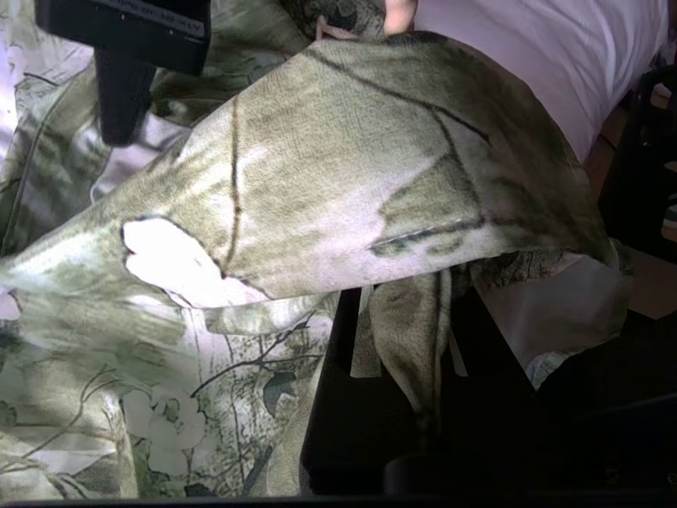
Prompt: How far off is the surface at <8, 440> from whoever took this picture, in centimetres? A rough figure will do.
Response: 22 centimetres

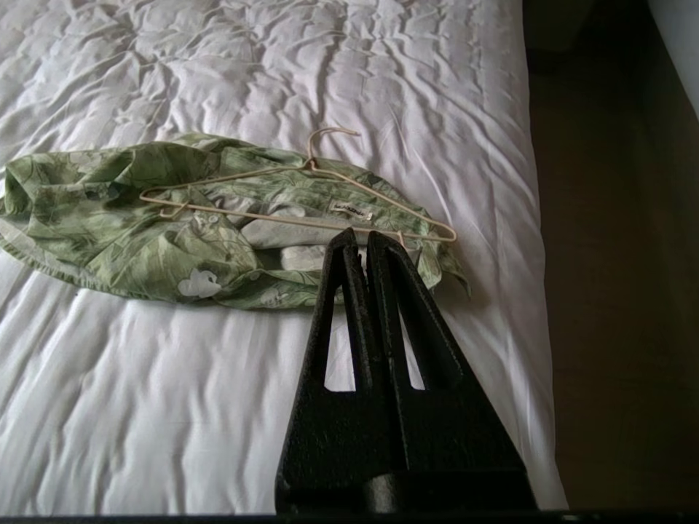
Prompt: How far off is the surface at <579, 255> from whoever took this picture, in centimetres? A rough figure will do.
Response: 147 centimetres

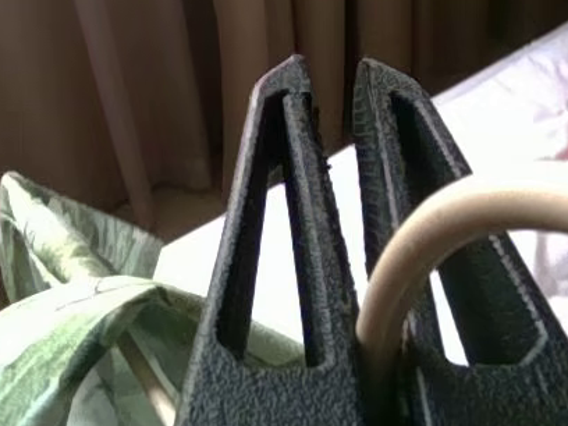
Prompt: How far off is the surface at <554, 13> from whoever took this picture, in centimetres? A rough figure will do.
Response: 225 centimetres

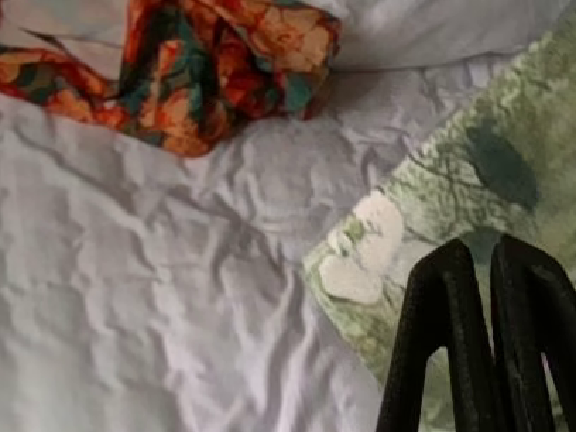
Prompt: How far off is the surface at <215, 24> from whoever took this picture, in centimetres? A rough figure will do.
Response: 105 centimetres

